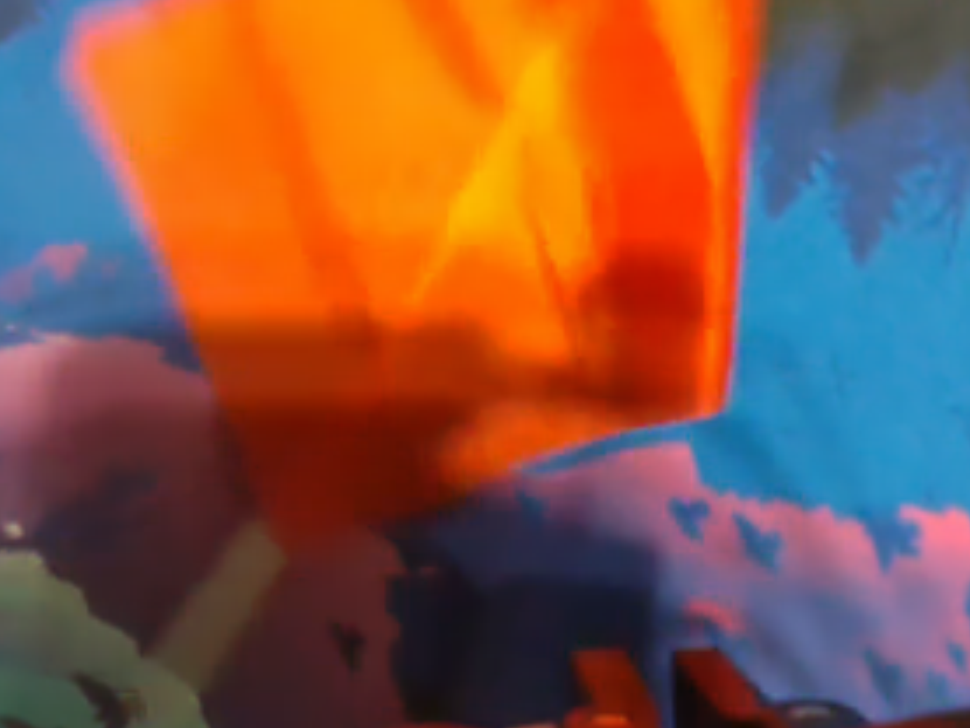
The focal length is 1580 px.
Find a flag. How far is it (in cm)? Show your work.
Pixel: (453, 141)
Edge pixels: (184, 307), (758, 64)
Apparent size = sqrt((758 - 184)^2 + (307 - 64)^2) = 623 px
Actual size: about 15.2 cm
Distance from the camera = focal length * actual size / apparent size = 1580 * 15.2 / 623 = 38.5 cm
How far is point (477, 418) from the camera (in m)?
0.39
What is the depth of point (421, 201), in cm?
38.4
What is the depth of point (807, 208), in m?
0.39
